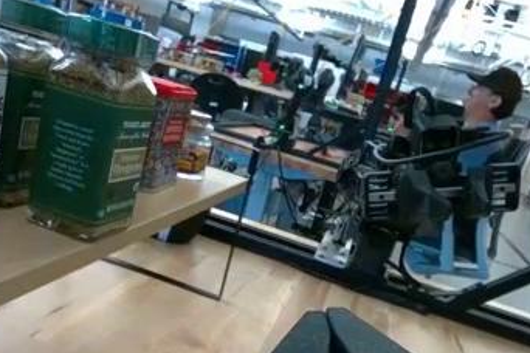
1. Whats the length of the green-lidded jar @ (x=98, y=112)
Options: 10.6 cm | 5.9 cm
10.6 cm
